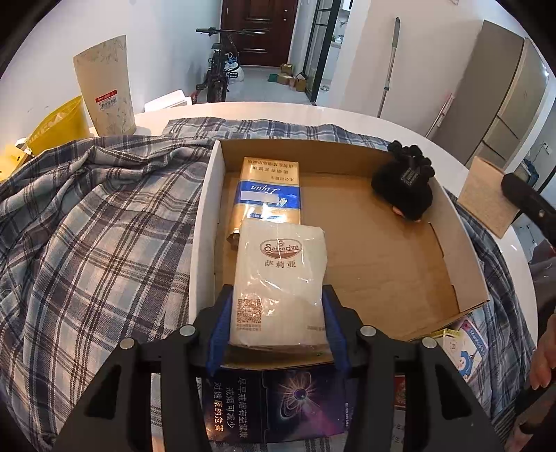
what depth is the black hair accessory @ (402, 187) at
Use centimeters. Answer: 18.5cm.
Give me the direct distance from the white plastic-wrapped packet @ (281, 264) to the black hair accessory @ (402, 187). Use centimeters. Answer: 15.5cm.
Tell me the distance from the viewpoint to the spot at (262, 111). Use centimeters. Answer: 31.3cm.
Please tell me whether the white plastic-wrapped packet @ (281, 264) or the open cardboard box @ (452, 243) is farther from the camera. Answer: The open cardboard box.
Is the dark printed carton @ (278, 400) nearer the camera than the spot at (136, 186) is? Answer: Yes.
Give me the depth of the spot at (323, 176). Use centimeters. Answer: 21.8cm.
